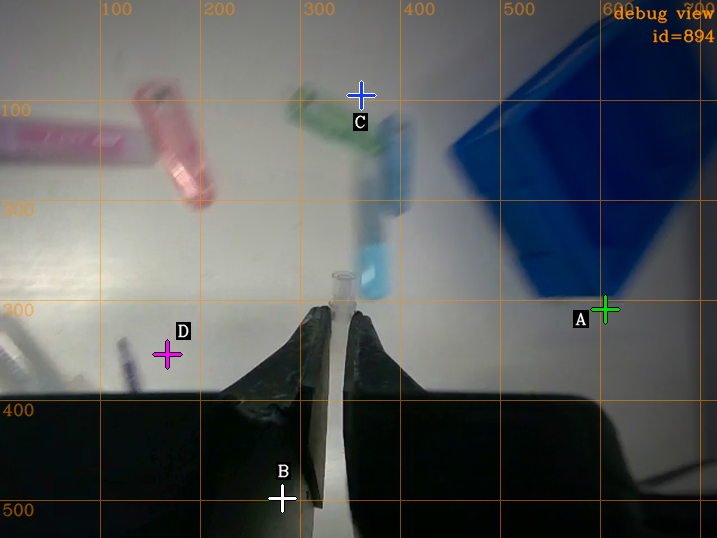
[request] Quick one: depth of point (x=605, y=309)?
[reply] 20in
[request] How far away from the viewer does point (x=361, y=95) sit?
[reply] 15in
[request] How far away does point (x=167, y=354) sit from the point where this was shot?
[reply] 11in
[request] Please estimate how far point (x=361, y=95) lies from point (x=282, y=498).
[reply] 14in
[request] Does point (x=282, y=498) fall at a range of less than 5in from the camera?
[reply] yep
